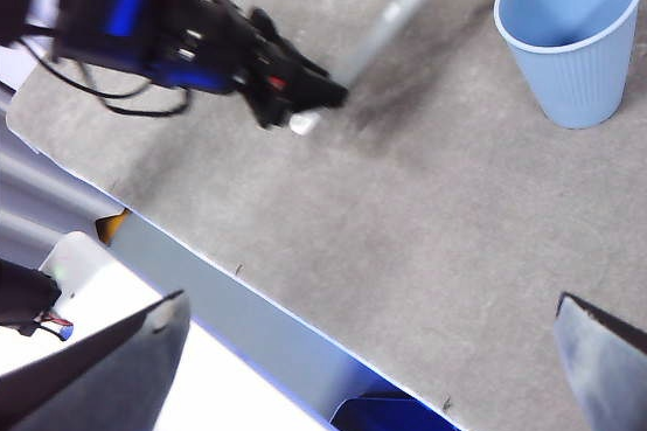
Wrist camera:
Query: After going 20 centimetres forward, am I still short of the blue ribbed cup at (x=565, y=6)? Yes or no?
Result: Yes.
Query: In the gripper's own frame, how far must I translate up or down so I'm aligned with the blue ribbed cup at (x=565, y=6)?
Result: Up 6.7 centimetres.
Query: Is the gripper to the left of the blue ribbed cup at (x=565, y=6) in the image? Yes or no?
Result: Yes.
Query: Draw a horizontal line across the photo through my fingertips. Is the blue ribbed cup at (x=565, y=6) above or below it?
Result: Above.
